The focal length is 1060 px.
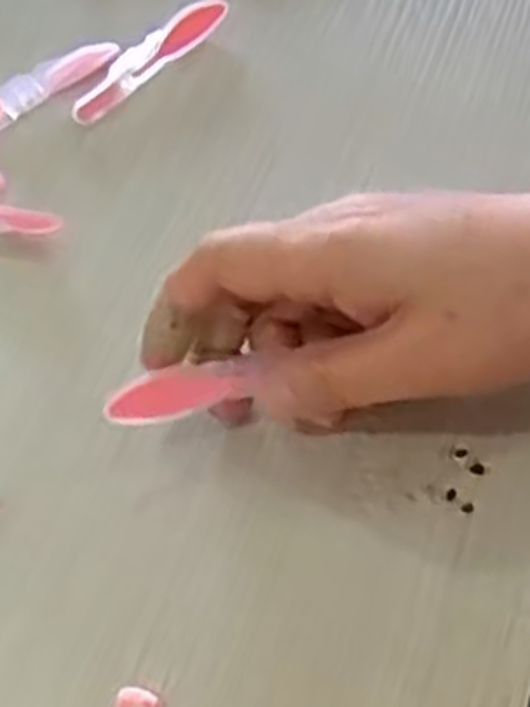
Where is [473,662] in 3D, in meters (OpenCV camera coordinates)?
(0.054, 0.079, 0.283)

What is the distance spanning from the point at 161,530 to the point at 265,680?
0.056 meters

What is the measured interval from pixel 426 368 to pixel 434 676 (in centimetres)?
7.9

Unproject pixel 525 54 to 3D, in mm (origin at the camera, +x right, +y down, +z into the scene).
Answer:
(99, -113, 389)

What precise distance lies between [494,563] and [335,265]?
94mm

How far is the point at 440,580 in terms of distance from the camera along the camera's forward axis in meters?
0.298

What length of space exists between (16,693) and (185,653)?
4.9cm

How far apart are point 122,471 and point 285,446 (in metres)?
0.053

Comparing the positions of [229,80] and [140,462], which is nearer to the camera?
[140,462]

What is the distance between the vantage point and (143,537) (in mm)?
325

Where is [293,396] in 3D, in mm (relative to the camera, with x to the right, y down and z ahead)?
(8, 12, 306)

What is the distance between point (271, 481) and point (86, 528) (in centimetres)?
5.8

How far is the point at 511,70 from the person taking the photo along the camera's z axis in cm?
38.4

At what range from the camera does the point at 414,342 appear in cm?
27.2

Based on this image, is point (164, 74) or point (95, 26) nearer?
point (164, 74)

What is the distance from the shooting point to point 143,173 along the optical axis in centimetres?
41.3

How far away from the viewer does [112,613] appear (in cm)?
31.4

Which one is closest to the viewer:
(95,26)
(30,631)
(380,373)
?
(380,373)

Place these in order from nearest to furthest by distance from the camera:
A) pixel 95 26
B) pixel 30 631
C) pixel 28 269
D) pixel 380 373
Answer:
pixel 380 373
pixel 30 631
pixel 28 269
pixel 95 26

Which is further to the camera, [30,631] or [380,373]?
[30,631]

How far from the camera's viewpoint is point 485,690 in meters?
0.280

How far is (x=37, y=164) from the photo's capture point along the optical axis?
420mm

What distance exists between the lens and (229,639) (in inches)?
11.92
